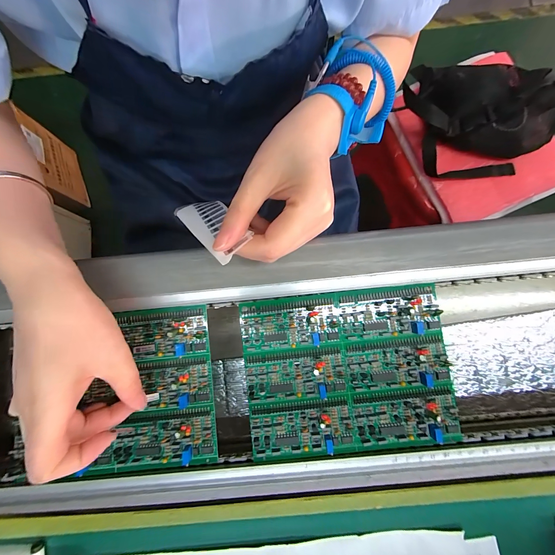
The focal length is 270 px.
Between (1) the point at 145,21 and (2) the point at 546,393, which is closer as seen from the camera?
(1) the point at 145,21

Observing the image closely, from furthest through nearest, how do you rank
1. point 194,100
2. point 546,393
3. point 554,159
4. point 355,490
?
point 554,159
point 546,393
point 194,100
point 355,490

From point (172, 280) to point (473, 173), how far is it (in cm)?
58.4

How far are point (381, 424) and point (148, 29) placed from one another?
13.13 inches

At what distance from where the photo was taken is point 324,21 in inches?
8.77

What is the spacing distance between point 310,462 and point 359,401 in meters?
0.061

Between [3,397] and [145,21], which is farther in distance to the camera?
[3,397]

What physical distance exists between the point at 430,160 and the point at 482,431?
18.19 inches

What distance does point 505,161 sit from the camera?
502mm

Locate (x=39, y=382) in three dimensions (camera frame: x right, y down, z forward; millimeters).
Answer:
(-134, 59, 149)

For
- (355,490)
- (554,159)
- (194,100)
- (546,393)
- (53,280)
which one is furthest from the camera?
(554,159)

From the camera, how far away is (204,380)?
0.221m

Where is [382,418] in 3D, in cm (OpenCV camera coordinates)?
(8.4, 11.4, 21.3)

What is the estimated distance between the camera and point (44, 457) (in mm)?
150

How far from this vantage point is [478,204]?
0.511 m

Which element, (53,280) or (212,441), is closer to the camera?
(53,280)

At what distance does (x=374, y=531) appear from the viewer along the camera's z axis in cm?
19.4

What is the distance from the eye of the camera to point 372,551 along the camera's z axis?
0.631ft

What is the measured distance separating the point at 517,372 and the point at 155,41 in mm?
467

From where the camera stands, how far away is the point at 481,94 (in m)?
0.448

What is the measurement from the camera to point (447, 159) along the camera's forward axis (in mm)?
530

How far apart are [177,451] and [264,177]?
219 millimetres

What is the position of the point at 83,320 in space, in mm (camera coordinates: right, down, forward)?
(-120, 27, 164)
